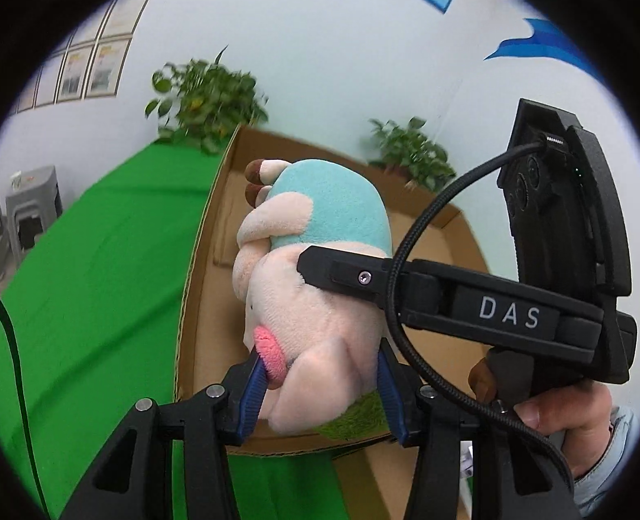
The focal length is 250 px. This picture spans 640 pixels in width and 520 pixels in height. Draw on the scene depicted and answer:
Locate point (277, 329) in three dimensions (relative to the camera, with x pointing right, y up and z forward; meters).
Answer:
(-0.018, -0.029, 0.102)

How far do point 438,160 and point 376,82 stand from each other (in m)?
0.495

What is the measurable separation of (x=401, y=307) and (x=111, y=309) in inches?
10.46

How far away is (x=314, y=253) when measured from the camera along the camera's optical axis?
0.337 ft

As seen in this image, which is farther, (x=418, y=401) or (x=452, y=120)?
(x=452, y=120)

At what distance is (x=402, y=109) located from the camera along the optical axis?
1.072 m

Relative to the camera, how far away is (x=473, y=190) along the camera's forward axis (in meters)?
0.877

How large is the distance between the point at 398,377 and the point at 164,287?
10.14 inches

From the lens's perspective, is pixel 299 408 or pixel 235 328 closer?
pixel 299 408

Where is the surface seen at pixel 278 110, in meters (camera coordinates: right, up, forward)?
(-0.202, 0.732, 1.054)

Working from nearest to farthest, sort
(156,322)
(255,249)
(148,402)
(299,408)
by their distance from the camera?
(148,402), (299,408), (255,249), (156,322)

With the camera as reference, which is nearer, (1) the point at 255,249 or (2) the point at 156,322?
(1) the point at 255,249

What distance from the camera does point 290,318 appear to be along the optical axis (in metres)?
0.102

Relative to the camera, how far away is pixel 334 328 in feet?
0.329

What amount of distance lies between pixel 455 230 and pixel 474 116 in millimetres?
858

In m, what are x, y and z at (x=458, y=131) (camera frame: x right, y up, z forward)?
(0.660, 0.630, 0.950)

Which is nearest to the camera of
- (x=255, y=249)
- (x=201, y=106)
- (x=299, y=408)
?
(x=299, y=408)

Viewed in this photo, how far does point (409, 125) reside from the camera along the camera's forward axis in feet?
3.573

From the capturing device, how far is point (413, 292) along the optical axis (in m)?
0.071

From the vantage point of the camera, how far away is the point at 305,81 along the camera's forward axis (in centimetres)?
97.5

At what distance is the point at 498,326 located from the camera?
0.055m

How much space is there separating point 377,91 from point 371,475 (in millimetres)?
1358

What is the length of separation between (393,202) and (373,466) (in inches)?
15.06
